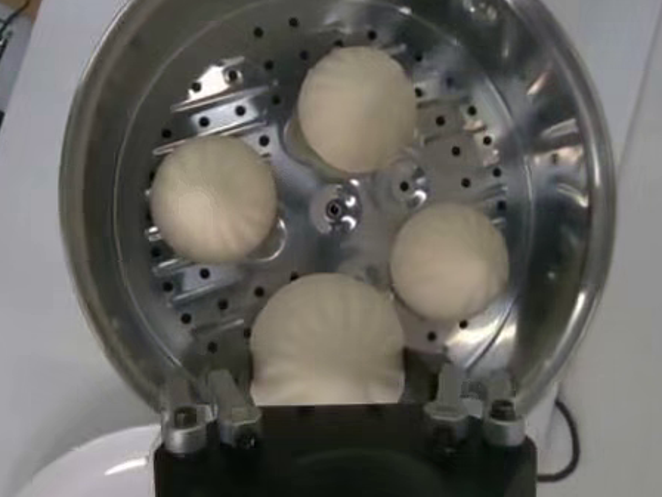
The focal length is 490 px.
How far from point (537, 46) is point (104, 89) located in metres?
0.24

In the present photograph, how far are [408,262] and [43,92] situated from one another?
37.0 centimetres

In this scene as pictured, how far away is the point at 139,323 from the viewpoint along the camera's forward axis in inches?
11.24

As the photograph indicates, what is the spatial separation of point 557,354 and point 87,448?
15.14 inches

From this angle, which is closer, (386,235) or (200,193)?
(200,193)

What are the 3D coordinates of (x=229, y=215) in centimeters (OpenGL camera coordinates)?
(-5.8, 1.9, -27.6)

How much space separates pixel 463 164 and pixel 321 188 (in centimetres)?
10.3

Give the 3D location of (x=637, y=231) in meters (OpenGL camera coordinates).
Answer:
(0.331, 0.018, -0.531)

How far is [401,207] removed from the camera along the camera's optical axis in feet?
1.11

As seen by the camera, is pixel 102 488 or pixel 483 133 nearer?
pixel 483 133

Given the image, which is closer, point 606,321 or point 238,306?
point 238,306

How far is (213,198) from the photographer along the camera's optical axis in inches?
10.73

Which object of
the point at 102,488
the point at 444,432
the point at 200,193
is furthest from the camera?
the point at 102,488

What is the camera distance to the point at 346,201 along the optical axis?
1.097 ft

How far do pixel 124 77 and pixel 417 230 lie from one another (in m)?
0.19

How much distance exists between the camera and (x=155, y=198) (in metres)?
0.28

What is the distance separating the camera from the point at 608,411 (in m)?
0.52

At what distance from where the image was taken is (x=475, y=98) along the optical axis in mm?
350

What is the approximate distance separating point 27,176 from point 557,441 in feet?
1.93

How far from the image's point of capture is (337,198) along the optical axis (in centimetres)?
33.4

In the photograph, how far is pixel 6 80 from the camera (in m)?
0.95

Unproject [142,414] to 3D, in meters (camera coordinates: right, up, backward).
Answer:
(-0.176, -0.155, -0.446)

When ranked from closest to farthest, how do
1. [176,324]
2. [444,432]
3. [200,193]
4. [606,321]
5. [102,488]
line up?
1. [444,432]
2. [200,193]
3. [176,324]
4. [102,488]
5. [606,321]
